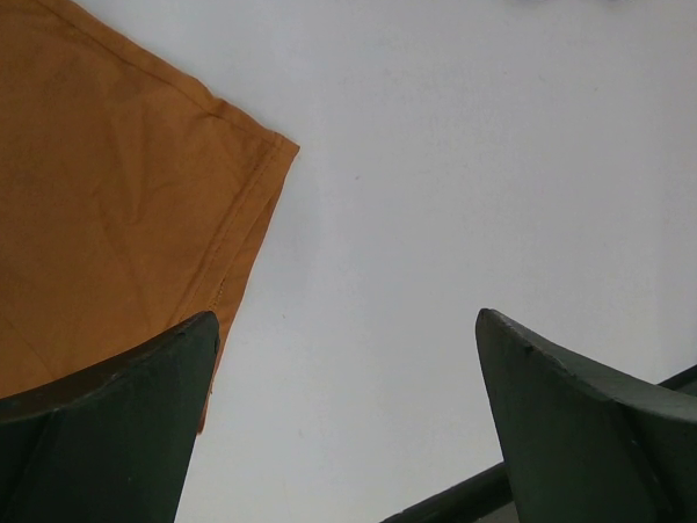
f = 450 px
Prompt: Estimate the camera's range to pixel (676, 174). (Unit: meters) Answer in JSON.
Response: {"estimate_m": 0.400}

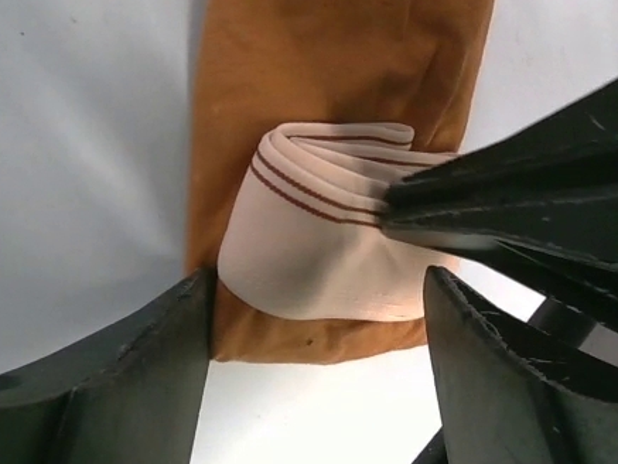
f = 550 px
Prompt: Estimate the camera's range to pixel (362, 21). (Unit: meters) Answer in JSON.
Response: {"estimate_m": 0.146}

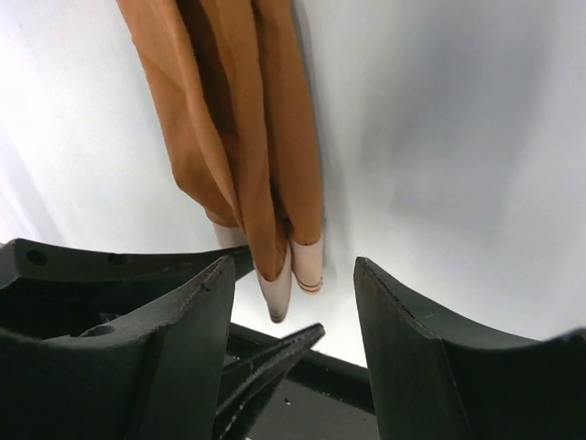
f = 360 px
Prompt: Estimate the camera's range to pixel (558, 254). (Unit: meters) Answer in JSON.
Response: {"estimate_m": 0.147}

